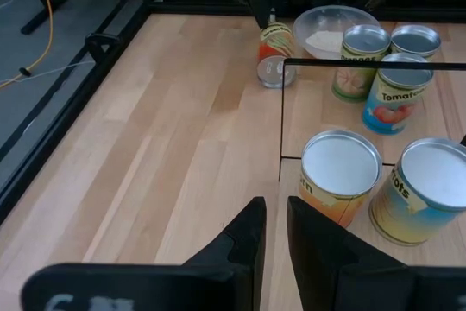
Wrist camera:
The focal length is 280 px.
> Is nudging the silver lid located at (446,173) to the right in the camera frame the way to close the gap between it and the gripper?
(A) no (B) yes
(A) no
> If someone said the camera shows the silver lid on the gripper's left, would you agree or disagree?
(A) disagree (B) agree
(A) disagree
